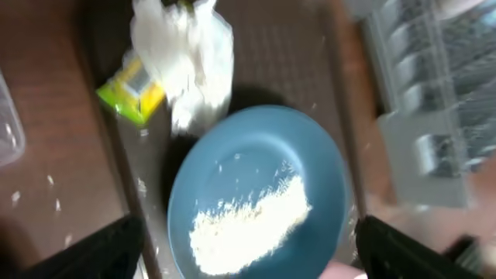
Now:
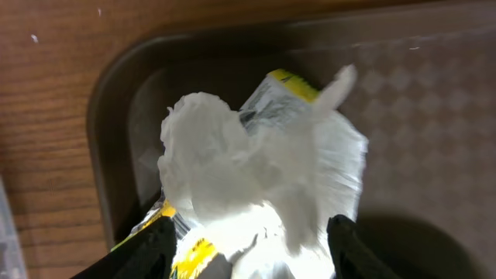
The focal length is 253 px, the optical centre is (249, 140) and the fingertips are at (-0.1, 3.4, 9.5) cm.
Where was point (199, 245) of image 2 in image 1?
[152, 89]
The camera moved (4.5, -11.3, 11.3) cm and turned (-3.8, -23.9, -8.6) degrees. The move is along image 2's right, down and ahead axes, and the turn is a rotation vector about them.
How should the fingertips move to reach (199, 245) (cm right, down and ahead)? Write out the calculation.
In image 1: (152, 89)
Lens distortion: small
With the camera's turn undone = (152, 89) rotated by (3.8, 23.9, 8.6) degrees = (270, 69)
Disparity in y = 69 − 245 = -176 px
Pixels from centre = 69 − 140 = -71 px
Depth = (focal length × move down − pixels from centre × move ahead) ÷ disparity = (253 × (-11.3) − (-71) × 11.3) ÷ (-176) = (-2858.9 − (-802.3)) ÷ (-176) = -2056.6 ÷ (-176) = 11.7 cm
Right of the camera = (x − centre x) × depth ÷ focal length = (199 − 249) × 11.7 ÷ 253 = -2.3 cm
Down from the camera = (y − centre y) × depth ÷ focal length = (245 − 140) × 11.7 ÷ 253 = 4.9 cm
Offset = (right, down, depth) − fingertips = (-2.3, 4.9, 11.7) − (-0.1, 3.4, 9.5) = (-2.2, 1.5, 2.2) cm
Between the fingers? no
